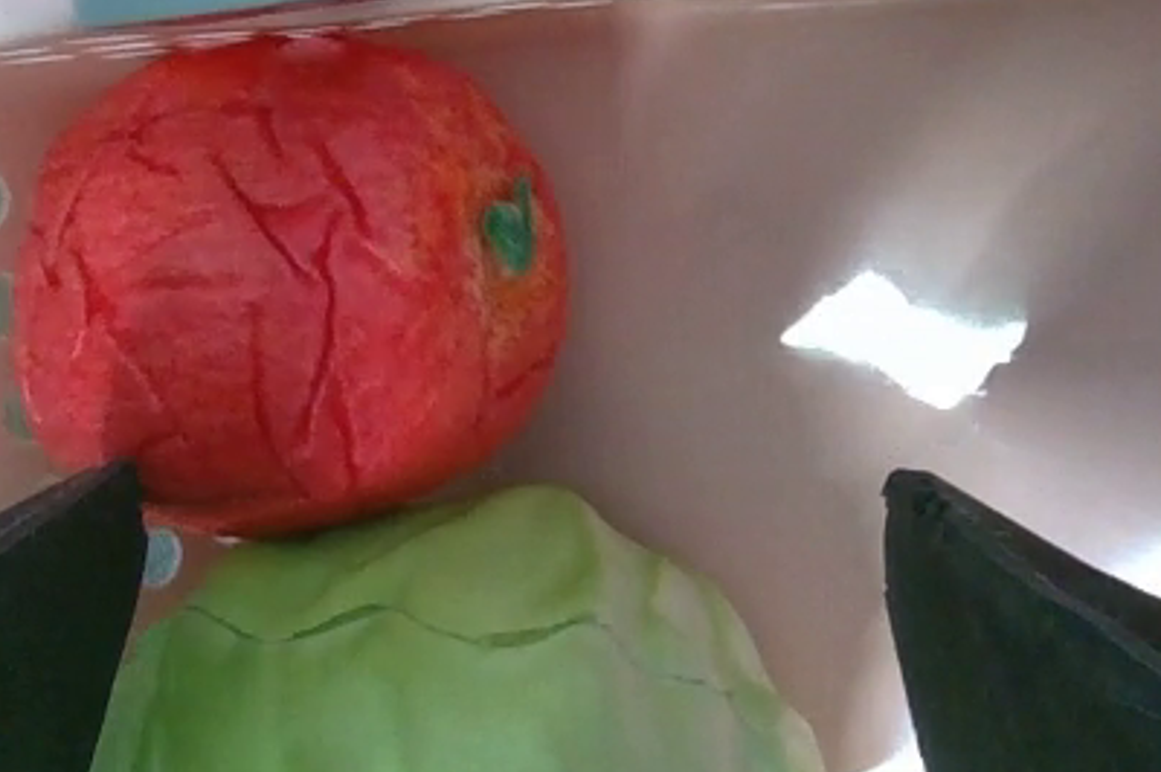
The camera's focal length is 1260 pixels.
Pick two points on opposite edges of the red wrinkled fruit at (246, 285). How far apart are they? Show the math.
Actual size ≈ 6.7 cm
Edge pixels: (15, 285), (564, 285)
Size in pixels = 564 - 15 = 549 px
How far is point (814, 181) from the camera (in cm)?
16.4
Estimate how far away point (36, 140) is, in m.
0.17
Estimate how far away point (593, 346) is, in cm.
18.7
